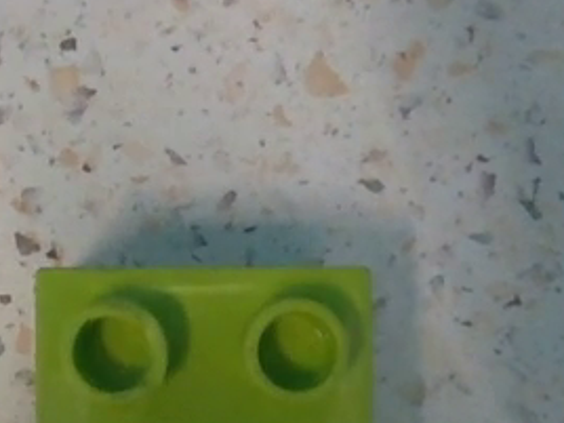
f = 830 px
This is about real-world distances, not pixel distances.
The vector from the spot at pixel (369, 245) to the spot at pixel (375, 150) has a length of 0.011 meters.
Between the spot at pixel (255, 323) and the spot at pixel (198, 215), the object deeper in the scene is the spot at pixel (198, 215).
The spot at pixel (81, 152) and the spot at pixel (335, 253) are 0.031 meters apart.
From the viewpoint of this photo, the spot at pixel (369, 245) is 0.097 meters away.
